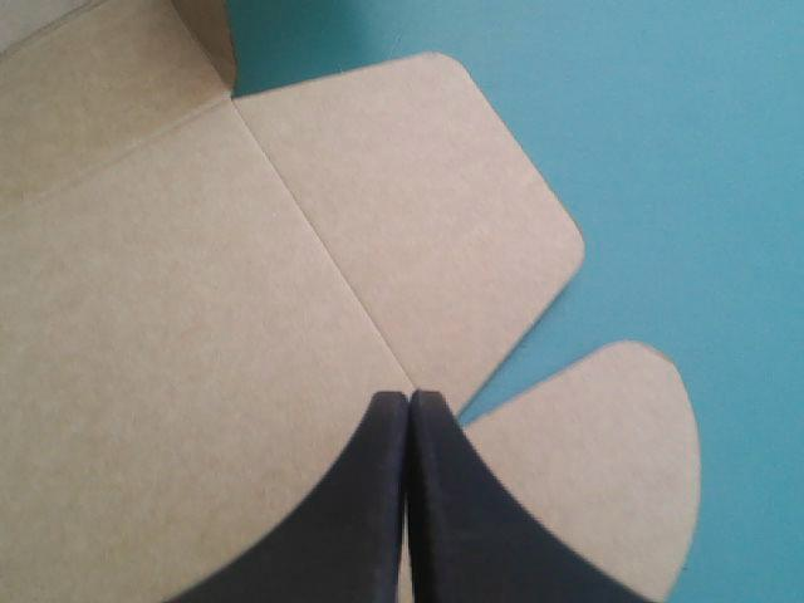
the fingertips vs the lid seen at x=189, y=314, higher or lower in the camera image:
lower
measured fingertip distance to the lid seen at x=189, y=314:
169 millimeters
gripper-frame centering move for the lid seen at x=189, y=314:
92 millimeters left, 37 millimeters down
